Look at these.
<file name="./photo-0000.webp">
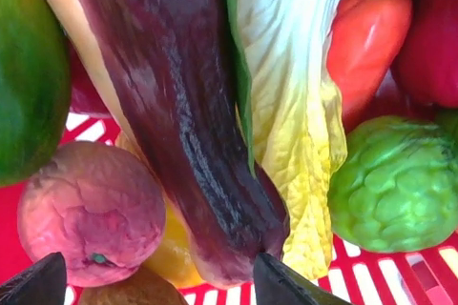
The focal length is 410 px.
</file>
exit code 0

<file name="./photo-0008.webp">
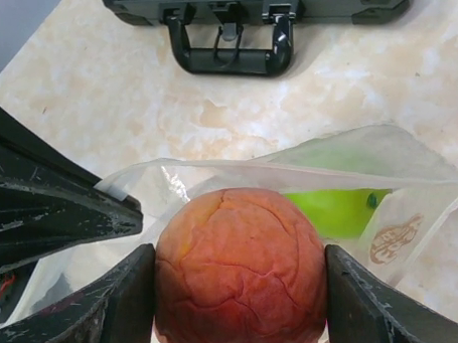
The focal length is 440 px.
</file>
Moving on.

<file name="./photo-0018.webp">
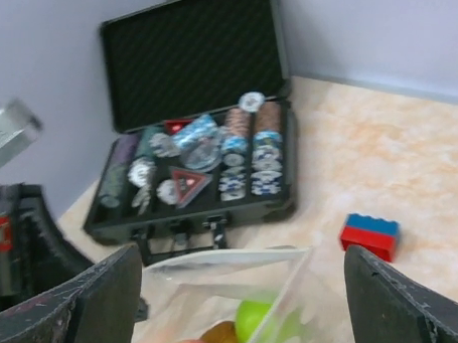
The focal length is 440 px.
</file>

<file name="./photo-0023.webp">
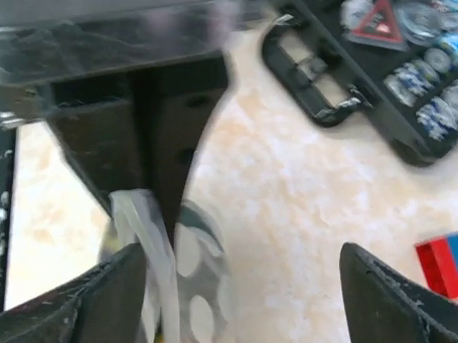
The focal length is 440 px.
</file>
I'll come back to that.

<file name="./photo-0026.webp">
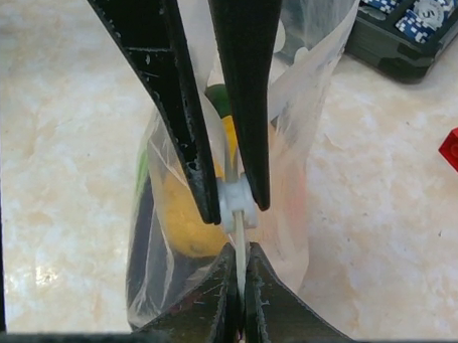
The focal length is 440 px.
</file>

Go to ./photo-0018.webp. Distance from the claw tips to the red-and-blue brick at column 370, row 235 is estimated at 15.7 inches.
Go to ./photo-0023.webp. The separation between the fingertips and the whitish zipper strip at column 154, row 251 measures 1.2 inches.
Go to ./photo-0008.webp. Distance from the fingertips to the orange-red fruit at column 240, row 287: 1.1 inches.
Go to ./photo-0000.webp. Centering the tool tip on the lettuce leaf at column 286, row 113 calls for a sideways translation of 2.2 inches right.
